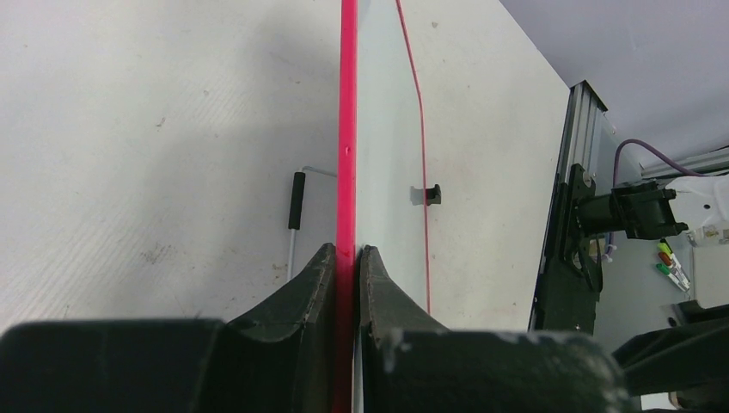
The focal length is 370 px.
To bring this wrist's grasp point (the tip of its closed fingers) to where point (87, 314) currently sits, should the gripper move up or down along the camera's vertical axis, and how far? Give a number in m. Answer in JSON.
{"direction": "down", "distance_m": 0.052}

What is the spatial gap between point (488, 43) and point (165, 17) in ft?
1.530

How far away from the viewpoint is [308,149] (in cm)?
36.2

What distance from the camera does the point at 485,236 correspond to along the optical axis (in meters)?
0.489

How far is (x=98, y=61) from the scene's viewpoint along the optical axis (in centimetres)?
27.4

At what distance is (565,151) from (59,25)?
27.71 inches

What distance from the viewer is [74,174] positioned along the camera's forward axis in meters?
0.254

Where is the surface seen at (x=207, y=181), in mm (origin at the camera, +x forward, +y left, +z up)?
(303, 127, 25)

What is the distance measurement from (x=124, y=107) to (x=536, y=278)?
53.6 centimetres

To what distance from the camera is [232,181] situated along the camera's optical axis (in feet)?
1.032

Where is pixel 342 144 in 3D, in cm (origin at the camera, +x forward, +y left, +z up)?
(13.9, 0.7, 2.5)

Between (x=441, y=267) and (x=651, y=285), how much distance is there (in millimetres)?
613

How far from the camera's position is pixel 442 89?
0.494 m

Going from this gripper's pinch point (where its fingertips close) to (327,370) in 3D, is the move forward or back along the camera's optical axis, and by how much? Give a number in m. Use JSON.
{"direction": "back", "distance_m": 0.061}

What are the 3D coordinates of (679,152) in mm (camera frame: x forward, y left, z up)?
(802, -693, 128)

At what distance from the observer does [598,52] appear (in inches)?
27.08

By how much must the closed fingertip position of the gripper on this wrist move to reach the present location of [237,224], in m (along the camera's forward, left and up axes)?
(0.161, 0.099, 0.005)

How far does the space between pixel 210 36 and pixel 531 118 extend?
0.504 m

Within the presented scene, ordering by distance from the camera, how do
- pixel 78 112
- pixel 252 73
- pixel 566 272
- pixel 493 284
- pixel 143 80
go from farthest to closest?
pixel 566 272
pixel 493 284
pixel 252 73
pixel 143 80
pixel 78 112

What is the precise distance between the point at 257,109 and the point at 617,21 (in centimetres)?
65.5

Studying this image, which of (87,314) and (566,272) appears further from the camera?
(566,272)

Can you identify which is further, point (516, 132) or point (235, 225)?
point (516, 132)

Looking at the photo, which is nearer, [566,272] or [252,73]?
[252,73]

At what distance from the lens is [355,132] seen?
0.461 feet

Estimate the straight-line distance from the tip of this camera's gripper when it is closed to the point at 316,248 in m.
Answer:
0.203

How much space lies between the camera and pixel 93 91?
0.269 metres

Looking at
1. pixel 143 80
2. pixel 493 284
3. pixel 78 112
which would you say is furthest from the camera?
pixel 493 284
